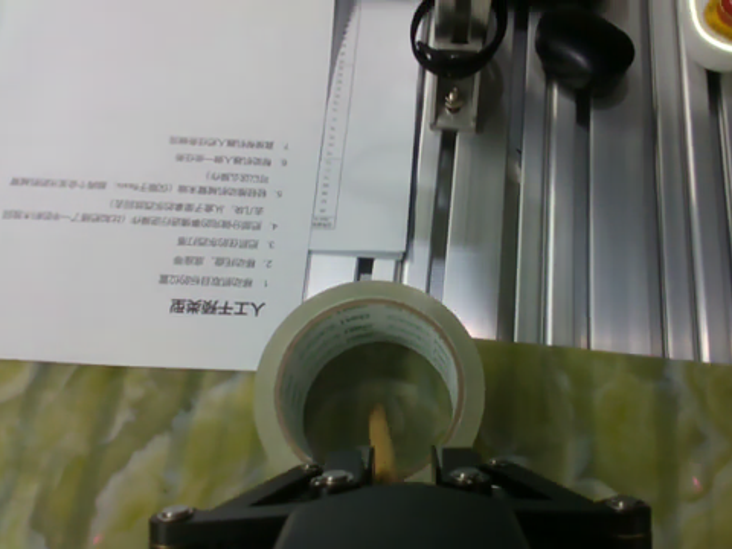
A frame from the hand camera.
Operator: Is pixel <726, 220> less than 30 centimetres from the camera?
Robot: No.
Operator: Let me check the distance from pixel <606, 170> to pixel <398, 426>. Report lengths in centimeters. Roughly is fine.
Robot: 19
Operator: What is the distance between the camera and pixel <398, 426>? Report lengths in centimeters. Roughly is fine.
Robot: 34
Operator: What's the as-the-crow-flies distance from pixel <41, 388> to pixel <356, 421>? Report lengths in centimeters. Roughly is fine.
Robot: 16
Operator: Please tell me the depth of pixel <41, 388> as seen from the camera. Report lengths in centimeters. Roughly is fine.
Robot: 37
